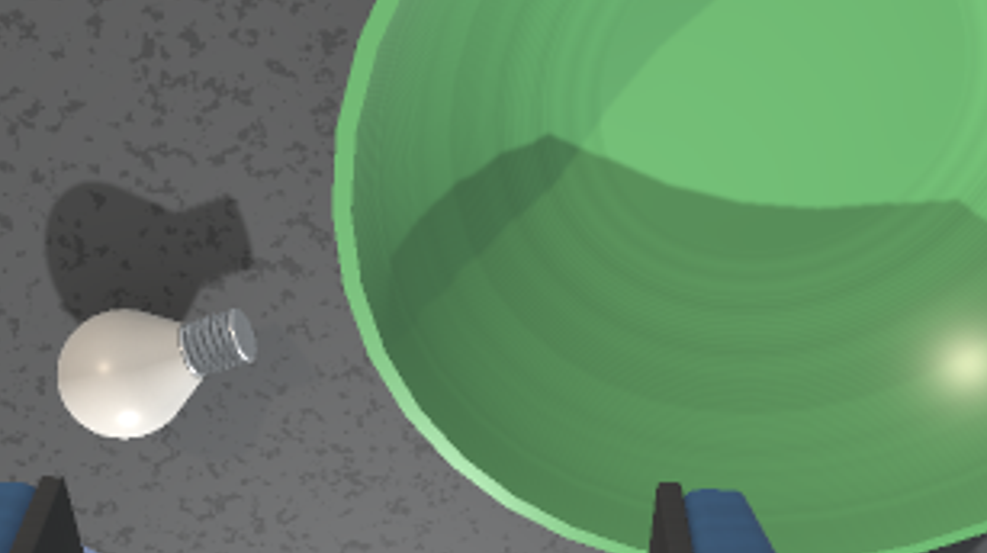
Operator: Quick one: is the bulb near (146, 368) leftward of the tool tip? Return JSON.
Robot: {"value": true}
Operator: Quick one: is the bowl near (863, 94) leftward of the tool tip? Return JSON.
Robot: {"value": false}
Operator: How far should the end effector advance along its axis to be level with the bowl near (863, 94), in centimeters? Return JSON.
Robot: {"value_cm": 14.5}
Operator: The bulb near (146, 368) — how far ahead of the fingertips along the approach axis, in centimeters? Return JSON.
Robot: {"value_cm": 11.8}
